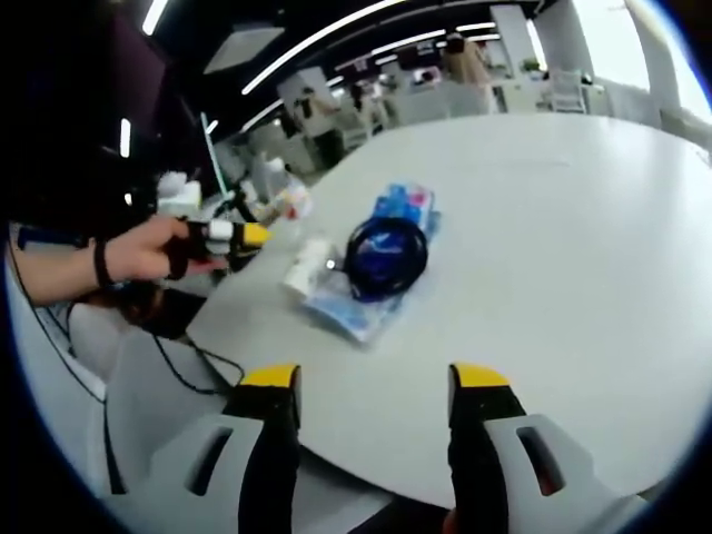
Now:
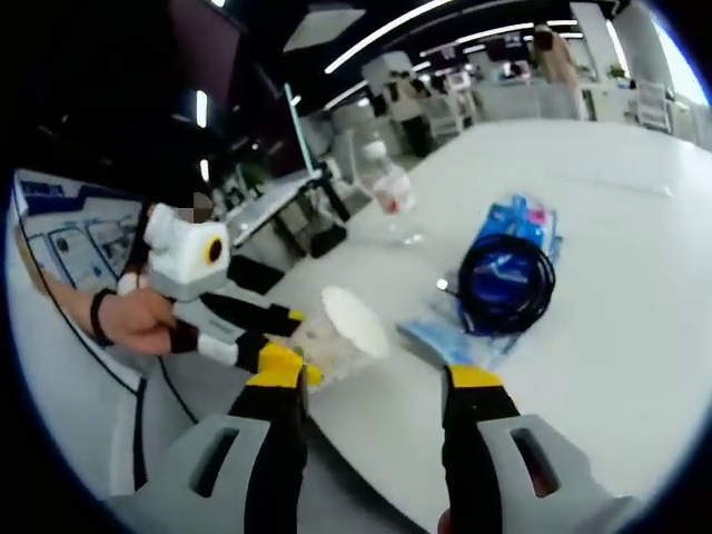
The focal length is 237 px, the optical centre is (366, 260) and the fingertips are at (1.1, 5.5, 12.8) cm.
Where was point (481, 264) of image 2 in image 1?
[362, 243]
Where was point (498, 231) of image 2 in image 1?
[380, 216]
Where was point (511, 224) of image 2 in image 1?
[392, 209]
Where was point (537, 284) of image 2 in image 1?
[413, 253]
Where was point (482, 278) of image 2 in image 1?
[364, 254]
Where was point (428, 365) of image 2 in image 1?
[330, 333]
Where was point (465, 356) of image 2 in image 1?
[360, 321]
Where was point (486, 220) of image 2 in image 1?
[373, 211]
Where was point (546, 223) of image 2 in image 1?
[425, 203]
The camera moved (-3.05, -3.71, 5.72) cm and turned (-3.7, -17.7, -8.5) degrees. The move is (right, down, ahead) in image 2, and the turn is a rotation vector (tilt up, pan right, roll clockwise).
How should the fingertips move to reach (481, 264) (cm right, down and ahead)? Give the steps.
Match in image 1: (362, 243)
Lens distortion: too large to triangulate
Depth by eye ≈ 22.9 cm
Right of the camera ≈ 12.0 cm
Down from the camera ≈ 0.3 cm
Offset = (right, down, depth) - fingertips = (12.0, 0.3, 22.9) - (1.1, 5.5, 12.8) = (10.9, -5.2, 10.1) cm
Between the fingers? no
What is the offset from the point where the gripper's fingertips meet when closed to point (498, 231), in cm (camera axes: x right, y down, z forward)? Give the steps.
Match in image 1: (380, 216)
Lens distortion: too large to triangulate
Depth by eye ≈ 27.7 cm
Right of the camera ≈ 17.5 cm
Down from the camera ≈ -3.8 cm
Offset = (right, down, depth) - fingertips = (17.5, -3.8, 27.7) - (1.1, 5.5, 12.8) = (16.4, -9.3, 14.9) cm
Between the fingers? no
